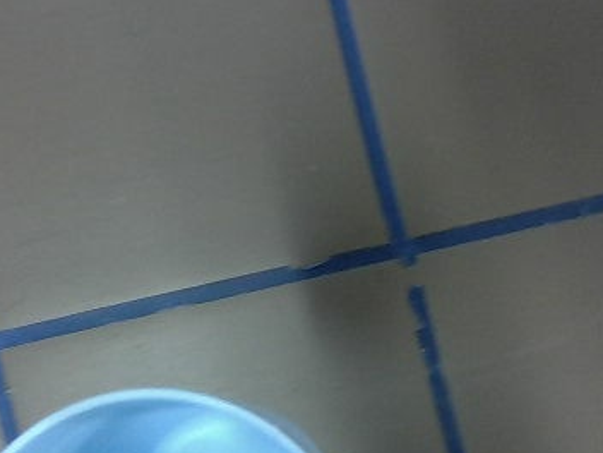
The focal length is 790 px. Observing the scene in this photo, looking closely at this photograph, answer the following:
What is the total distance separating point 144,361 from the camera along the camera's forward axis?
17.19 inches

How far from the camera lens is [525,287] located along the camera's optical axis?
0.43 metres

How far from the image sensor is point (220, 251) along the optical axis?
435mm

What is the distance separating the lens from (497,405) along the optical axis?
16.88 inches

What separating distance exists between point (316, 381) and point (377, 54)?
0.18 m

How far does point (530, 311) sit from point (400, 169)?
0.10 meters

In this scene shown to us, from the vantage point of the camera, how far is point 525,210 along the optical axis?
0.43 metres

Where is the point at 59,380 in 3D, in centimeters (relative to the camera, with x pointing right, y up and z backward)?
(-13.6, -8.6, -43.9)

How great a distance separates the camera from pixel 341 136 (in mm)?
432

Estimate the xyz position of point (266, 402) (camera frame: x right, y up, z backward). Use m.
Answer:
(-0.019, -0.097, -0.434)

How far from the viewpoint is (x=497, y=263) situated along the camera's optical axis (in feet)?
1.41

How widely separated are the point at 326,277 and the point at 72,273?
0.460 ft

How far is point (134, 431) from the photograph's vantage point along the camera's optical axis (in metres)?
0.20

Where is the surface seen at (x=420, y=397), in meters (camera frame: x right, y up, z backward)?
(0.065, -0.093, -0.431)

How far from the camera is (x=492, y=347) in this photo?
0.43 m

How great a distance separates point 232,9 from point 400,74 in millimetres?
96

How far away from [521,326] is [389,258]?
8.0cm

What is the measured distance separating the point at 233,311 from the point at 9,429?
5.67 inches
